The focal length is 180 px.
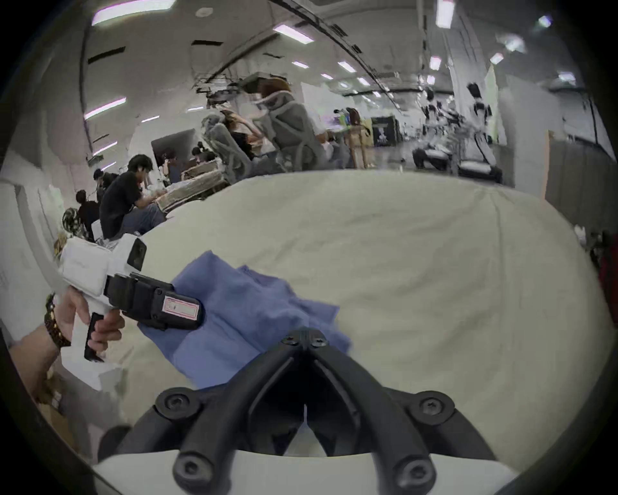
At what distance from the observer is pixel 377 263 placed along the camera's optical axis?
29.2cm

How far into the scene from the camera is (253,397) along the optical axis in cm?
5.0

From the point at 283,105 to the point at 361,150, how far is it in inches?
61.74

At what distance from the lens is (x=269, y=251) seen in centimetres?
37.9

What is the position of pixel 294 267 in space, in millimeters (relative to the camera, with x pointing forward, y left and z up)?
(320, 25, -35)

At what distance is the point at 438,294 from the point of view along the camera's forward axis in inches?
8.37

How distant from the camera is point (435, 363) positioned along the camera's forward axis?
5.55 inches

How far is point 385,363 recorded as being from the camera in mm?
159

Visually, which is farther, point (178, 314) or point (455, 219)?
point (455, 219)

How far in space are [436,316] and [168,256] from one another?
648mm

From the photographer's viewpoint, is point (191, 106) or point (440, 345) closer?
point (440, 345)

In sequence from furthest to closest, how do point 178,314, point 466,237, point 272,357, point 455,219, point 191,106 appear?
point 191,106 > point 455,219 > point 466,237 > point 178,314 > point 272,357

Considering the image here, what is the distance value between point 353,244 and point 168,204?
1.908m

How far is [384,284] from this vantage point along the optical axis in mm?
252

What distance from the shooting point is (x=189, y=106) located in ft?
14.750

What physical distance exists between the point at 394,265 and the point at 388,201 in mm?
296

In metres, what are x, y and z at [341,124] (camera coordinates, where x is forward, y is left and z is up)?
(1.644, -0.346, 1.308)

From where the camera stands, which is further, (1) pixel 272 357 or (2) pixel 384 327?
(2) pixel 384 327

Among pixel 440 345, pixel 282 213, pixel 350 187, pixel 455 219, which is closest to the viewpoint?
pixel 440 345

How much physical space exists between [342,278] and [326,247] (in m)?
0.094

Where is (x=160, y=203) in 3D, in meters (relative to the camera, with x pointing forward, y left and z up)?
(1.372, 1.443, 0.434)

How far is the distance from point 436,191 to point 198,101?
818.1cm

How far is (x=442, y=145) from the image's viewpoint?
267.6cm
